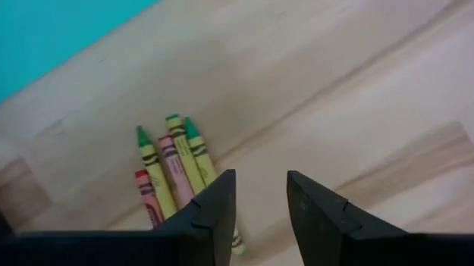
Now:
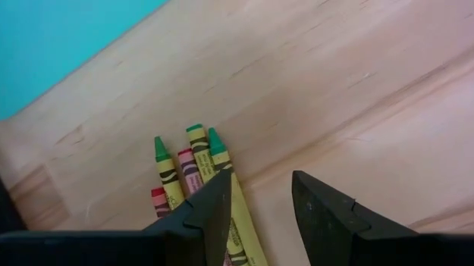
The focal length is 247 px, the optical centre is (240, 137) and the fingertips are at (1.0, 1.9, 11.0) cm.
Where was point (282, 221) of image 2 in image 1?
[246, 192]
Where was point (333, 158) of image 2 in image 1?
[282, 140]
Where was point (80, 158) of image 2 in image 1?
[62, 148]
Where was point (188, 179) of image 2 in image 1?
[168, 160]
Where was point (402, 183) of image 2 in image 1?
[334, 156]
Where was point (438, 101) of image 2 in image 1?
[357, 93]
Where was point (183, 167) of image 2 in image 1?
[163, 151]
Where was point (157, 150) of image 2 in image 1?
[139, 137]
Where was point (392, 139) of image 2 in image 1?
[325, 123]
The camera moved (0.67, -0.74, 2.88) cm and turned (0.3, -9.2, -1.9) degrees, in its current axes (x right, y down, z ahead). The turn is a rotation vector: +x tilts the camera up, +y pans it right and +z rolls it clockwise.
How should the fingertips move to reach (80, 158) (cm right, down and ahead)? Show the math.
Match in image 1: (62, 148)
Lens distortion: small
With the camera's turn undone = (62, 148) rotated by (-0.3, 9.2, 1.9) degrees = (116, 143)
Disparity in x = 116 − 80 = 36 px
Pixels from centre = 116 − 240 = -124 px
Depth = (focal length × move right − pixels from centre × move ahead) / disparity = (247 × 0.67 − (-124) × 2.88) / 36 = (165.49 − (-357.12)) / 36 = 522.61 / 36 = 14.5 cm
Right of the camera = (x − centre x) × depth / focal length = (80 − 240) × 14.5 / 247 = -9.4 cm
Down from the camera = (y − centre y) × depth / focal length = (158 − 137) × 14.5 / 247 = 1.2 cm
Offset = (right, down, depth) − fingertips = (-9.4, 1.2, 14.5) − (1.0, 1.9, 11.0) = (-10.4, -0.7, 3.5) cm
Between the fingers? no
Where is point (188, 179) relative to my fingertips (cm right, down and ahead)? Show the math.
Match in image 1: (168, 160)
Lens distortion: small
With the camera's turn undone = (168, 160) rotated by (-0.3, 9.2, 1.9) degrees = (209, 159)
Disparity in x = 209 − 188 = 21 px
Pixels from centre = 209 − 240 = -31 px
Depth = (focal length × move right − pixels from centre × move ahead) / disparity = (247 × 0.67 − (-31) × 2.88) / 21 = (165.49 − (-89.28)) / 21 = 254.77 / 21 = 12.1 cm
Right of the camera = (x − centre x) × depth / focal length = (188 − 240) × 12.1 / 247 = -2.5 cm
Down from the camera = (y − centre y) × depth / focal length = (179 − 137) × 12.1 / 247 = 2.1 cm
Offset = (right, down, depth) − fingertips = (-2.5, 2.1, 12.1) − (1.0, 1.9, 11.0) = (-3.5, 0.2, 1.1) cm
Between the fingers? maybe
